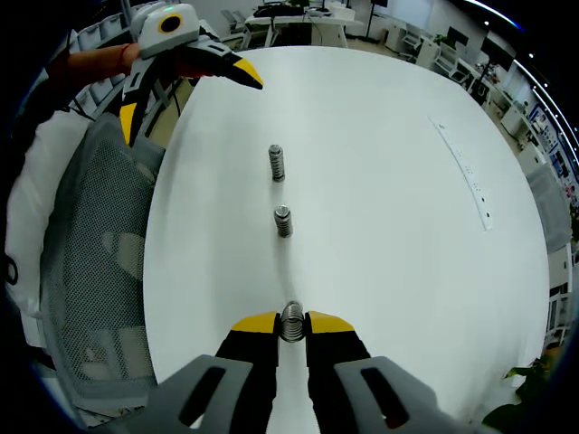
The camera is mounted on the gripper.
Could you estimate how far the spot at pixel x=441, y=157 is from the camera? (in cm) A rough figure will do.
27 cm
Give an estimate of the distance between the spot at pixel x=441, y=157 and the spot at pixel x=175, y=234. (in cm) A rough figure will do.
47 cm
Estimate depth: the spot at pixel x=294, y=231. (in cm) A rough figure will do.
22 cm
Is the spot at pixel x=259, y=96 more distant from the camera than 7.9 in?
Yep
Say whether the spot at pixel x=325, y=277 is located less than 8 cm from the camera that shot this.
Nope
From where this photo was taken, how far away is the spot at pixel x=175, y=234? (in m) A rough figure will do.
0.22 m
